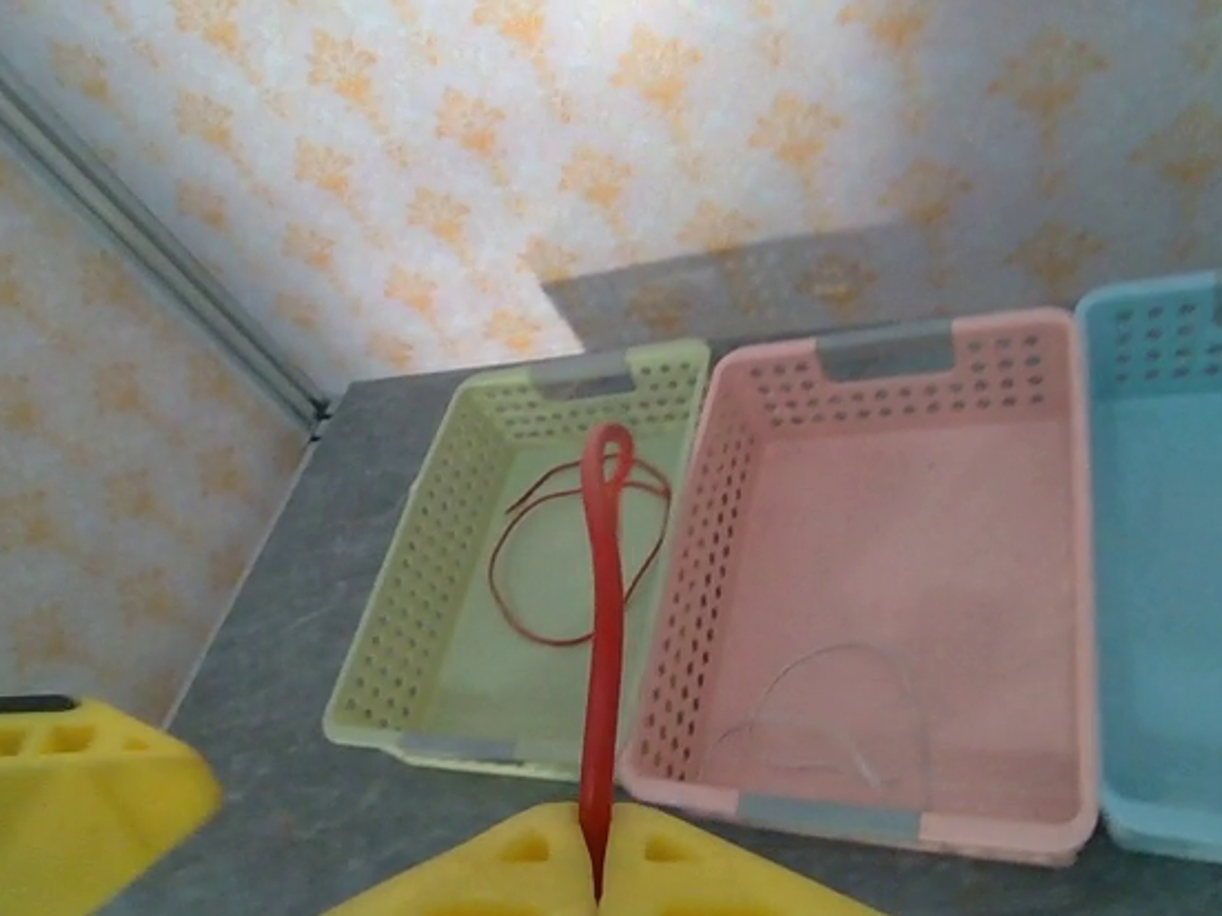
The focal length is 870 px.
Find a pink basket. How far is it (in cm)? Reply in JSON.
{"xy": [870, 670], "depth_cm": 48.8}
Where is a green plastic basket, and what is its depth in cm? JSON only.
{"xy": [442, 686], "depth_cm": 61.0}
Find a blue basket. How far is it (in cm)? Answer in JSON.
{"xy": [1200, 353], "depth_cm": 47.8}
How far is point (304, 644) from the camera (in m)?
0.702
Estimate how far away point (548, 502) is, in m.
0.669
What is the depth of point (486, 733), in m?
0.573
